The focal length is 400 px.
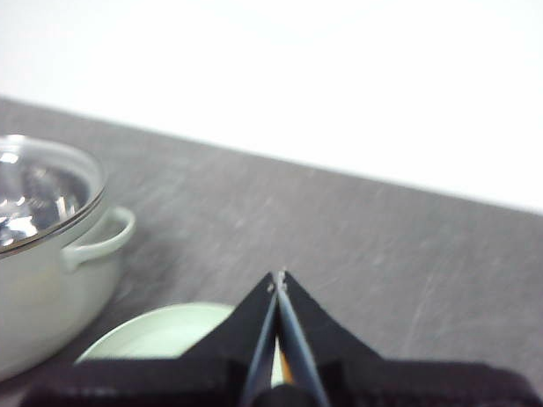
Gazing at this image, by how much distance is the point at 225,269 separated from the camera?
503 millimetres

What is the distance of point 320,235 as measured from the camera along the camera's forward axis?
1.927ft

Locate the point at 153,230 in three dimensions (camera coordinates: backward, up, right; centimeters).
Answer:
(-56.6, -3.9, -16.7)

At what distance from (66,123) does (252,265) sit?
0.64 m

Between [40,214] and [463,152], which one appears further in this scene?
[463,152]

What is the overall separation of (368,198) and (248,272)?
0.30 m

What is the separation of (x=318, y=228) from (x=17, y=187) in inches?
15.39

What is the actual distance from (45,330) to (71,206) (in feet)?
0.51

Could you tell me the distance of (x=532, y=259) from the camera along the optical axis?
0.57 meters

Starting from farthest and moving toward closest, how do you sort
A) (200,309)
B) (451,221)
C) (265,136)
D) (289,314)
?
(265,136) > (451,221) > (200,309) > (289,314)

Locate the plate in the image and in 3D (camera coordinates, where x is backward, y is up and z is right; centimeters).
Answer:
(165,334), at (-39.2, -12.9, -10.4)

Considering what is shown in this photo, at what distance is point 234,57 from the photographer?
768 mm

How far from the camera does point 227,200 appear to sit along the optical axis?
65.7cm

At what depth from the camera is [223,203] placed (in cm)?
64.7

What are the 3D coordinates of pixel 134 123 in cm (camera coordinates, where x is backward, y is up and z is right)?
(-92.4, 18.5, -31.6)

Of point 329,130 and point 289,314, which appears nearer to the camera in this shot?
point 289,314

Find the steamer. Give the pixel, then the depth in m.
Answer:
(43,260), 0.310 m

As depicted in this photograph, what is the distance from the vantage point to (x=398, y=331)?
433 millimetres

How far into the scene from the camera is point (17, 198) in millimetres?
450
